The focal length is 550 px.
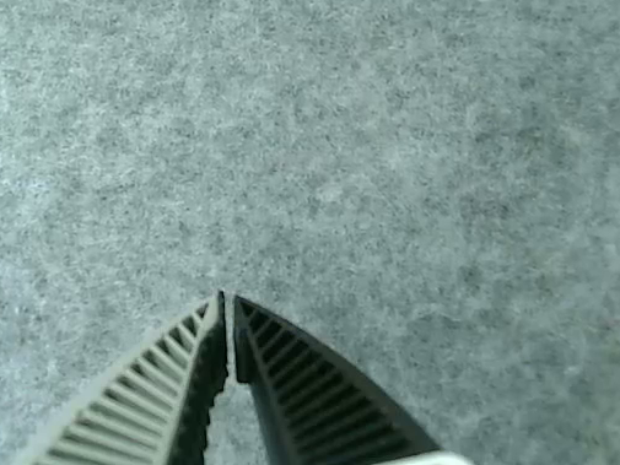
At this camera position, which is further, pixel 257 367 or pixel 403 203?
pixel 403 203

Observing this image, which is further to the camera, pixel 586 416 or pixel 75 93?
pixel 75 93

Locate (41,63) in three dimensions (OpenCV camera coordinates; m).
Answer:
(-0.086, -0.054, 0.174)

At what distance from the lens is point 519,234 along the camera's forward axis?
0.529ft

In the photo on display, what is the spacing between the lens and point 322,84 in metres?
0.172

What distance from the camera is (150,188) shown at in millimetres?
165

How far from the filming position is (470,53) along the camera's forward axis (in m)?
0.174

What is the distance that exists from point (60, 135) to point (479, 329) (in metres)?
0.137

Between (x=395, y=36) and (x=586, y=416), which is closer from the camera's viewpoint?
(x=586, y=416)

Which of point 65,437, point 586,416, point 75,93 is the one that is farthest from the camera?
point 75,93

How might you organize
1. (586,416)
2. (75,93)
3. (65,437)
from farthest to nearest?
(75,93)
(586,416)
(65,437)

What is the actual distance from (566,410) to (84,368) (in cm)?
13.3

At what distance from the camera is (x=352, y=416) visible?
91 millimetres

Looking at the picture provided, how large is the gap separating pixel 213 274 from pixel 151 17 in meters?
0.086

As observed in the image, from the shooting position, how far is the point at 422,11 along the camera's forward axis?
0.177m

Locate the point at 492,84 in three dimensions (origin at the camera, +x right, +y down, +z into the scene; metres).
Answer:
(0.055, -0.045, 0.172)

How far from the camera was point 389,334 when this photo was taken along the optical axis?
156 millimetres

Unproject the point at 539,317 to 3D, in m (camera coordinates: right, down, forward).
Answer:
(0.063, 0.023, 0.156)

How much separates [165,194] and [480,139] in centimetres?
9.6

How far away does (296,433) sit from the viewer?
0.088 meters

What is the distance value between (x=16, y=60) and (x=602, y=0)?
0.607ft

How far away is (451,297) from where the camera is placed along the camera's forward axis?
0.518ft

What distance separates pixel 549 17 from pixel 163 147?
0.125m
